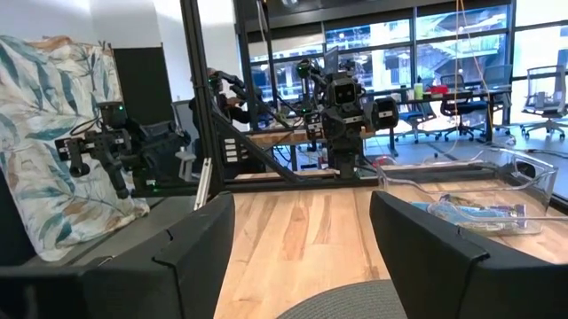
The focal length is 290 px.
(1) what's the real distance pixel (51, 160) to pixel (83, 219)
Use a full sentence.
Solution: A straight line from pixel (51, 160) to pixel (83, 219) would be 63.6 cm long.
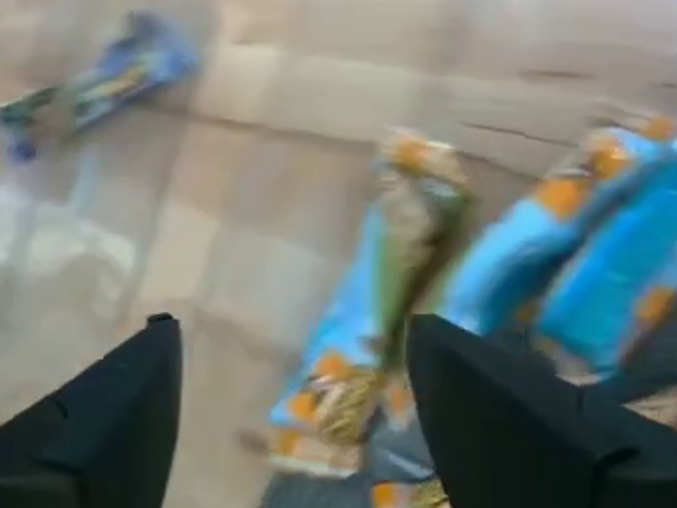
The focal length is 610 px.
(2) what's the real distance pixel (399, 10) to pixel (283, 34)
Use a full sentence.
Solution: A straight line from pixel (399, 10) to pixel (283, 34) would be 5.9 cm long.
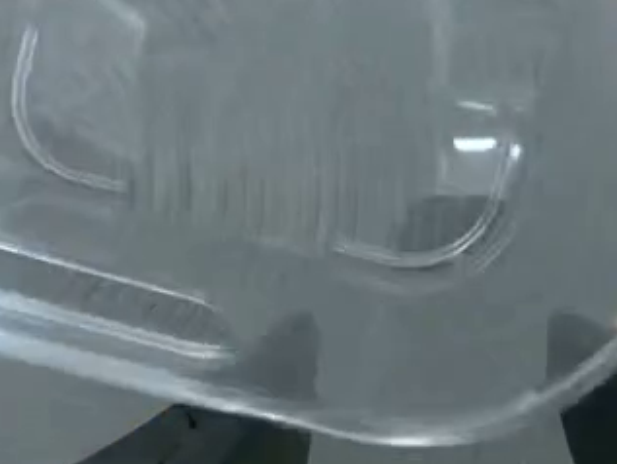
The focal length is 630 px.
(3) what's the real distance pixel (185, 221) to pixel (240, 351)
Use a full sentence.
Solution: A straight line from pixel (185, 221) to pixel (240, 351) would be 4.8 cm long.
